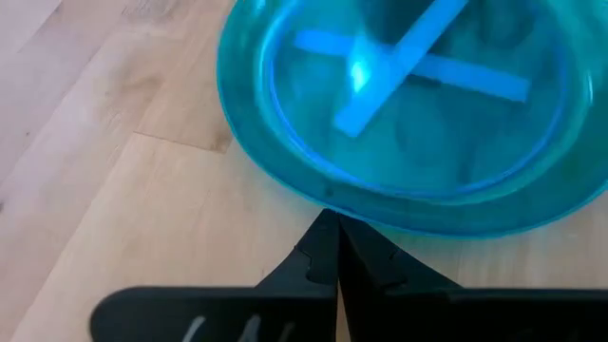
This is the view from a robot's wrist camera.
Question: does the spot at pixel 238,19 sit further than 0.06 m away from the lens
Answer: Yes.

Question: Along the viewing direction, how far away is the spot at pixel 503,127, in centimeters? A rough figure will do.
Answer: 12 cm.

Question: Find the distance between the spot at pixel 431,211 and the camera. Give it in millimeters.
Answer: 108 mm.

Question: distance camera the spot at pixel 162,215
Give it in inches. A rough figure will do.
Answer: 5 in.

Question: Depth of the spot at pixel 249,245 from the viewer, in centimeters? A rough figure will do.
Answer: 11 cm.

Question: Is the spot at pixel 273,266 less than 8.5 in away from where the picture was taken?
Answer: Yes.

